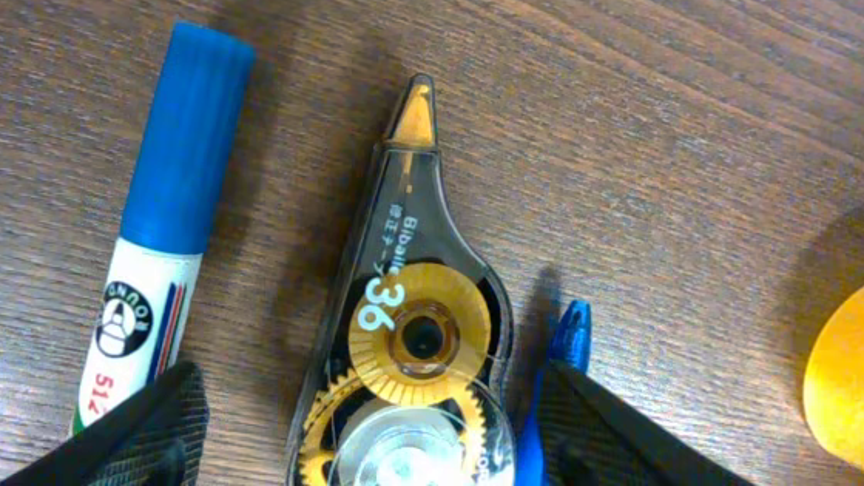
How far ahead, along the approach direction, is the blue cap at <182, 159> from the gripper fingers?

roughly 1.0 centimeters

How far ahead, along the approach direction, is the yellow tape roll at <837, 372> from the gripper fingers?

roughly 2.3 centimeters

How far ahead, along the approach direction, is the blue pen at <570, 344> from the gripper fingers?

roughly 1.4 centimeters

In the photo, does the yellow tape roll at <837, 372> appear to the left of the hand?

no

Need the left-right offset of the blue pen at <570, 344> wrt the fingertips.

right 4.3 centimeters

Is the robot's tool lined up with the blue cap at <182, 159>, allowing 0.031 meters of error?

no

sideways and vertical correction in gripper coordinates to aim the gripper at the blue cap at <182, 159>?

left 3.2 centimeters / up 4.2 centimeters

